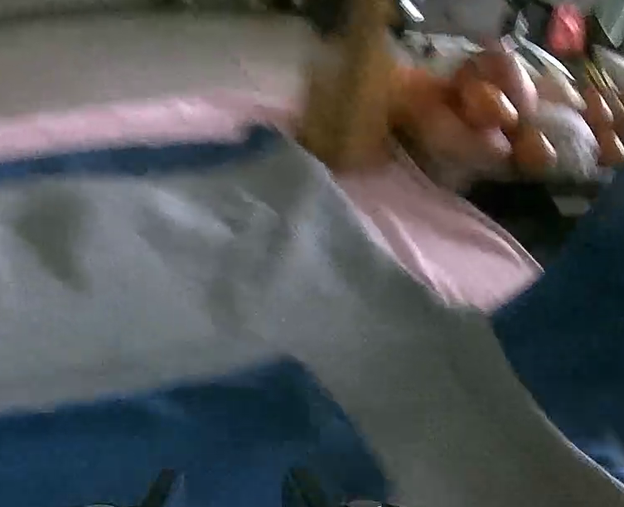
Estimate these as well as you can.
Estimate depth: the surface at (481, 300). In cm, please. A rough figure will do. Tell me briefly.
42 centimetres, roughly.
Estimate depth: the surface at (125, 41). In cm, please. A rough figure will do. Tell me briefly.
187 centimetres, roughly.
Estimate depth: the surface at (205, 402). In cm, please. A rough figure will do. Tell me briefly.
29 centimetres, roughly.
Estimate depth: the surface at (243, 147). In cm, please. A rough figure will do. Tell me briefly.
49 centimetres, roughly.
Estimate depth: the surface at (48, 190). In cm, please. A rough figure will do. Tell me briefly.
39 centimetres, roughly.
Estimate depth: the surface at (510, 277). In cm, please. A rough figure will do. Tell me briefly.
45 centimetres, roughly.
